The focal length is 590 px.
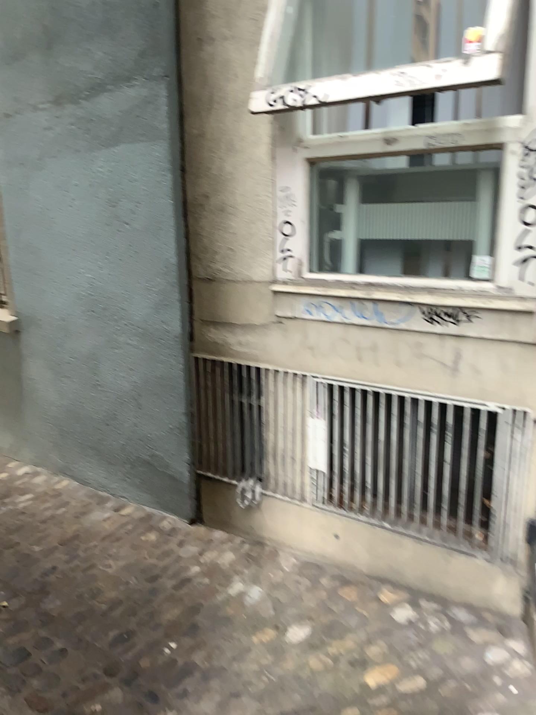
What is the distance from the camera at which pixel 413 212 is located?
7.86 ft

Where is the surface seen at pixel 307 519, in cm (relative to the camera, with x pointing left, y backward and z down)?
(-18, -264, 75)

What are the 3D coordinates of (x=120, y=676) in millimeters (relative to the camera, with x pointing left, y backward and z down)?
(515, -2084, 1144)

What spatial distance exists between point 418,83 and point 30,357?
122 inches

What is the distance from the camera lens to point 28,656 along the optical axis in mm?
2219

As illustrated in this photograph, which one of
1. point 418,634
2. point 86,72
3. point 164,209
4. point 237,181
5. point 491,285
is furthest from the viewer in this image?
point 86,72

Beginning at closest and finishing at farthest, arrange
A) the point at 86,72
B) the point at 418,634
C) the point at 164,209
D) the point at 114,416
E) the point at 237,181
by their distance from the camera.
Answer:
the point at 418,634 < the point at 237,181 < the point at 164,209 < the point at 86,72 < the point at 114,416

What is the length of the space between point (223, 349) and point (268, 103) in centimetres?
113

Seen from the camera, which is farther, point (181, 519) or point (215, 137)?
point (181, 519)

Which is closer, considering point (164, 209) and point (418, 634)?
point (418, 634)

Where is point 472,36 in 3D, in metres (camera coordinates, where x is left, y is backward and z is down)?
(-0.78, -2.26, -1.19)

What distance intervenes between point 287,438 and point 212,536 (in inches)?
27.9

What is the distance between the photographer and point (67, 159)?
318 cm

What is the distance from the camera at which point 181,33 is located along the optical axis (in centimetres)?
254

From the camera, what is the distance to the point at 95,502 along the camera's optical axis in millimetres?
3471

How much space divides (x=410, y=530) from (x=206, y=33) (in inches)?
86.5

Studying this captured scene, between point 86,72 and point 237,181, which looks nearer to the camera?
point 237,181

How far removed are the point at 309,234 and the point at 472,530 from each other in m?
1.30

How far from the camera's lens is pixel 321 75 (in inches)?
98.0

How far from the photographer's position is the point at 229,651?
2.17 metres

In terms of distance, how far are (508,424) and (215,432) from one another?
4.50 feet

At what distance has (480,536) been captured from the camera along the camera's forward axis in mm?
2223

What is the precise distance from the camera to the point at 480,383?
2072mm
